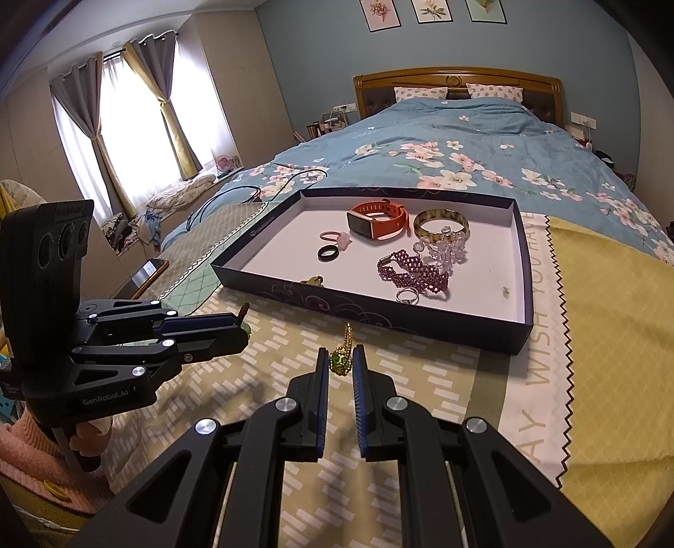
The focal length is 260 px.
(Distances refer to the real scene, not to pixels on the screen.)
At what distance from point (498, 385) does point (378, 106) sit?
94.31 inches

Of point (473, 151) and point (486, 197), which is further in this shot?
point (473, 151)

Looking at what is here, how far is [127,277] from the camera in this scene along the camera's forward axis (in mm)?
1517

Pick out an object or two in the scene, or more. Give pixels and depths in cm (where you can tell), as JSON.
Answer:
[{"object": "dark blue tray", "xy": [379, 316], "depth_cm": 18.0}, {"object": "yellow cloth", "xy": [610, 337]}, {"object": "green stone", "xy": [339, 363], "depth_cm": 12.7}]

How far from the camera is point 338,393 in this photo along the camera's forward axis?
15.7 cm

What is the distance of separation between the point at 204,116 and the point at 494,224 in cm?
280.3

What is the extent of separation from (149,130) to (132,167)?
15.42 inches

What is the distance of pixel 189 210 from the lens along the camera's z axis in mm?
1860

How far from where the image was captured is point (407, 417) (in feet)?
0.235

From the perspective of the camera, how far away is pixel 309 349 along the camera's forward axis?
0.189 metres

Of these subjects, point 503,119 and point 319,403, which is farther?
point 503,119

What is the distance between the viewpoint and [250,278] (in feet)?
0.753

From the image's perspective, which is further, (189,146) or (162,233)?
(189,146)

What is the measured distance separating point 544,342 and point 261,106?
2926mm

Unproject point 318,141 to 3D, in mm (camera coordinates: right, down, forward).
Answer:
(-110, -819, 1238)

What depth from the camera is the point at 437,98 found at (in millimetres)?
1425

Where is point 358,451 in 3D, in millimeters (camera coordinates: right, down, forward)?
(11, 90, 126)

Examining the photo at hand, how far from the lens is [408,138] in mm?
746
